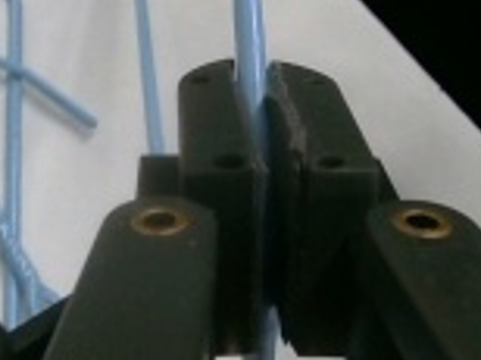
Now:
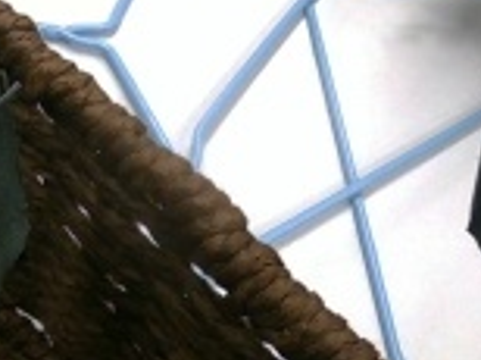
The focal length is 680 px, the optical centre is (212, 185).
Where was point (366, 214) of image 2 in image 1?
out of view
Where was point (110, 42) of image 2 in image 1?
out of view
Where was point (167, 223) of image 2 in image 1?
moved
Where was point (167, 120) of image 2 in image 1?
out of view
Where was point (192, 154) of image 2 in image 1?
out of view
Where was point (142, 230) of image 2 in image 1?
out of view
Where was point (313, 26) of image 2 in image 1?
out of view
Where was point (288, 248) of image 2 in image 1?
out of view
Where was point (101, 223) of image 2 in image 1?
out of view
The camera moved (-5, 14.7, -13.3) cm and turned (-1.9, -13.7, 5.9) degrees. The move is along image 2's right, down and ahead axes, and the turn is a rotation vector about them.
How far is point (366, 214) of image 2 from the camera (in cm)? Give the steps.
Same point in image 1: out of view, so can't triangulate
Estimated depth ≈ 27.6 cm
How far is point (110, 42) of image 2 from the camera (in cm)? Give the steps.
Same point in image 1: out of view, so can't triangulate
Estimated depth ≈ 28.0 cm
